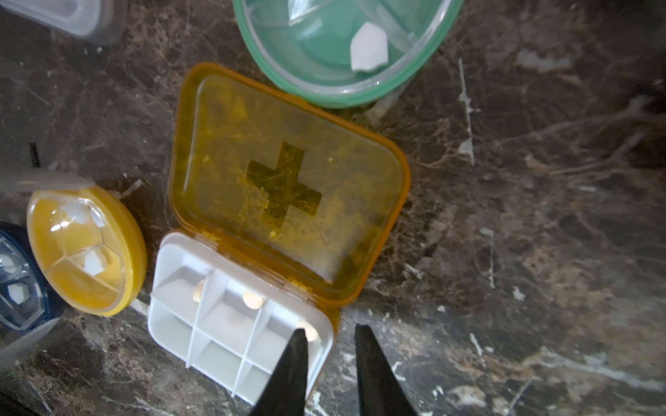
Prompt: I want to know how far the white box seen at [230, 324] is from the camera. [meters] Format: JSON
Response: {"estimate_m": 0.12}

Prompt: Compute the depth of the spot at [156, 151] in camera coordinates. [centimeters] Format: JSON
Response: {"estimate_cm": 12}

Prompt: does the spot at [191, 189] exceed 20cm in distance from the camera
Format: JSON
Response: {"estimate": false}

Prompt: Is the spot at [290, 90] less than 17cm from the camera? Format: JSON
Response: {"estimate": true}

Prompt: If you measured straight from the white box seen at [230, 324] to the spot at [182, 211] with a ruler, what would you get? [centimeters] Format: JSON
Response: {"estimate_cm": 6}

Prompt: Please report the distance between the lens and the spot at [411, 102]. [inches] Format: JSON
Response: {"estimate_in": 3}

